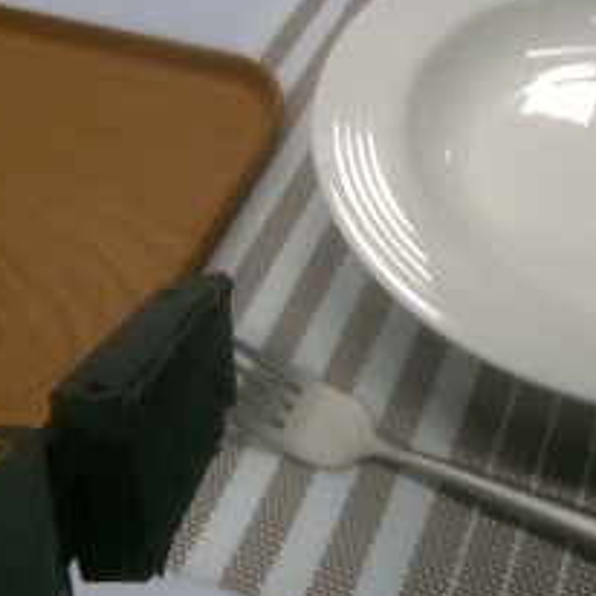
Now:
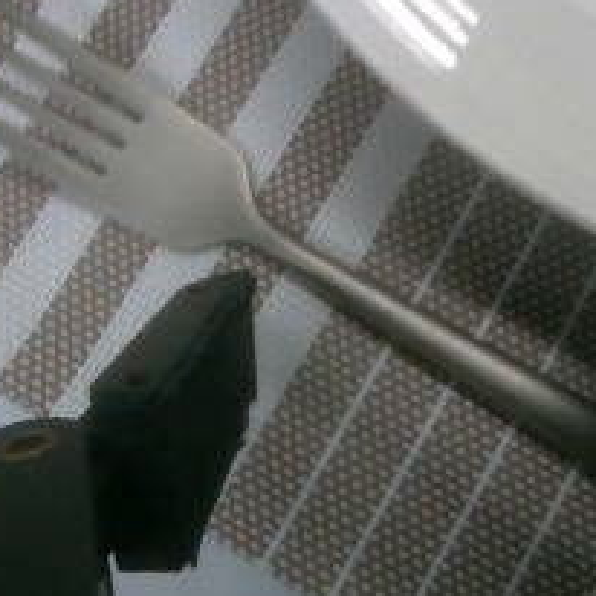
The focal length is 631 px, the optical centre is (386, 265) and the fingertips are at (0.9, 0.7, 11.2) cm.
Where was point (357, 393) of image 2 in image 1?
[462, 544]
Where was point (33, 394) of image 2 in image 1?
[247, 580]
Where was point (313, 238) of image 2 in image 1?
[415, 447]
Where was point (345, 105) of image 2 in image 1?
[420, 368]
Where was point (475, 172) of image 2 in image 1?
[509, 382]
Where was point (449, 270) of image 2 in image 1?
[503, 455]
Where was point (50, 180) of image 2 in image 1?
[245, 438]
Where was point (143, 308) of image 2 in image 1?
[315, 511]
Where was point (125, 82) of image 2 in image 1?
[290, 372]
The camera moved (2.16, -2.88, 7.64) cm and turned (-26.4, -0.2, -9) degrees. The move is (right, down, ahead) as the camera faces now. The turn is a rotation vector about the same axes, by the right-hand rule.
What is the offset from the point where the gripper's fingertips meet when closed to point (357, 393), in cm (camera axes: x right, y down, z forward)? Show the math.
Match in image 1: (462, 544)
Lens distortion: small
Without the rotation = (462, 544) rotated by (26.4, 0.2, 9) degrees = (439, 246)
Disparity in y = 246 - 393 = -147 px
Pixels from centre = 246 - 265 = -19 px
Depth = (focal length × move down - pixels from centre × move ahead) / disparity = (631 × (-2.88) - (-19) × 7.64) / (-147) = (-1817.28 - (-145.16)) / (-147) = -1672.12 / (-147) = 11.4 cm
Right of the camera = (x - centre x) × depth / focal length = (357 - 386) × 11.4 / 631 = -0.5 cm
Down from the camera = (y - centre y) × depth / focal length = (393 - 265) × 11.4 / 631 = 2.3 cm
From the fingertips = (right, down, depth) - fingertips = (-0.5, 2.3, 11.4) - (0.9, 0.7, 11.2) = (-1.4, 1.6, 0.2) cm
Between the fingers? maybe
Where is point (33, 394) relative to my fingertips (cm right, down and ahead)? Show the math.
Match in image 1: (247, 580)
Lens distortion: small
Without the rotation = (247, 580) rotated by (26.4, 0.2, 9) degrees = (242, 245)
Disparity in x = 242 - 33 = 209 px
Pixels from centre = 242 - 386 = -144 px
Depth = (focal length × move right - pixels from centre × move ahead) / disparity = (631 × 2.16 - (-144) × 7.64) / 209 = (1362.96 - (-1100.16)) / 209 = 2463.12 / 209 = 11.8 cm
Right of the camera = (x - centre x) × depth / focal length = (33 - 386) × 11.8 / 631 = -6.6 cm
Down from the camera = (y - centre y) × depth / focal length = (394 - 265) × 11.8 / 631 = 2.4 cm
From the fingertips = (right, down, depth) - fingertips = (-6.6, 2.4, 11.8) - (0.9, 0.7, 11.2) = (-7.5, 1.7, 0.6) cm
Between the fingers? no
